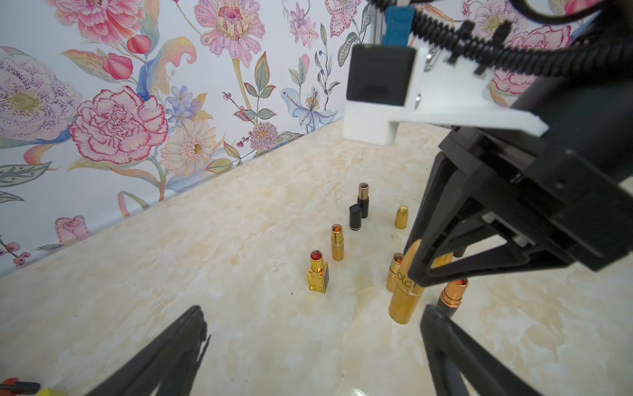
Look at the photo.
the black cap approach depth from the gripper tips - 0.259 m.
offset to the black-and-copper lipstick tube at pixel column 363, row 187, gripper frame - 0.088 m to the right, 0.080 m down, 0.288 m forward.
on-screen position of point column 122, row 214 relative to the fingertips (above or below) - Above.
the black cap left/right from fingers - 0.069 m to the right.
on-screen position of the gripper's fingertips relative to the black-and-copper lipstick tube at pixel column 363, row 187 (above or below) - Below.
